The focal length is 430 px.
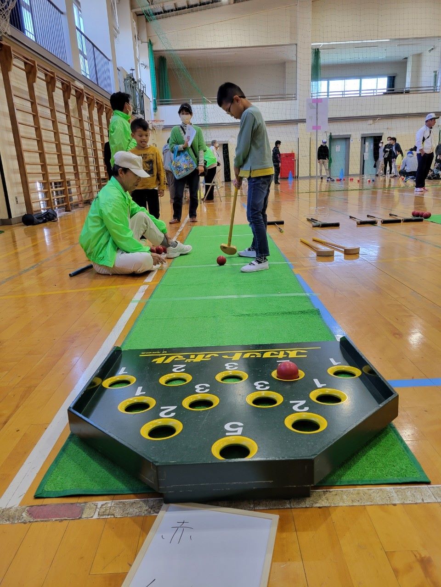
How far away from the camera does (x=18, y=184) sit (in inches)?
324

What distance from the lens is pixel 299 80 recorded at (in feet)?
63.5

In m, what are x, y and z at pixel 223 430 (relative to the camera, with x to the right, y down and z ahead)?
(0.01, 0.45, 1.39)

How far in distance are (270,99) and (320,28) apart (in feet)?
11.7

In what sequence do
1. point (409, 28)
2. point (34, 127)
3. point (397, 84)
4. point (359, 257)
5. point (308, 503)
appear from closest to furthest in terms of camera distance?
point (308, 503) < point (359, 257) < point (34, 127) < point (409, 28) < point (397, 84)

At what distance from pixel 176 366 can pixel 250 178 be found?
2.20 meters

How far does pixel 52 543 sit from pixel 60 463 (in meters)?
0.32

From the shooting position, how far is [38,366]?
2.18 m

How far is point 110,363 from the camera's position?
6.34ft

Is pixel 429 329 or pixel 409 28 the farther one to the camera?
pixel 409 28

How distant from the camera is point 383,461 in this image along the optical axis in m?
1.34

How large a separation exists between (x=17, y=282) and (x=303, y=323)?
273 cm

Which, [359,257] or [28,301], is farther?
[359,257]

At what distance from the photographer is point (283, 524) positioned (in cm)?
114

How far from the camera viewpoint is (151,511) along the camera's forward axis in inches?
47.6

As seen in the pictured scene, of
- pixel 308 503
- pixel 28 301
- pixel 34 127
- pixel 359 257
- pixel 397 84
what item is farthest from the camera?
pixel 397 84

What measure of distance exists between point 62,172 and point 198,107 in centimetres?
1158

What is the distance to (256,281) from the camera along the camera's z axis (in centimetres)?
347

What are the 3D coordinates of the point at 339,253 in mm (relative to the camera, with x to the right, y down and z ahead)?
(1236, -418, 4434)

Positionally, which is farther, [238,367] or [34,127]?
[34,127]

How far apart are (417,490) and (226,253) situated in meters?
3.42

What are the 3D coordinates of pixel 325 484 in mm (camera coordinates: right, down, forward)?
(312, 569, 1271)

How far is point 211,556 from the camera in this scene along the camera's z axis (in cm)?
104
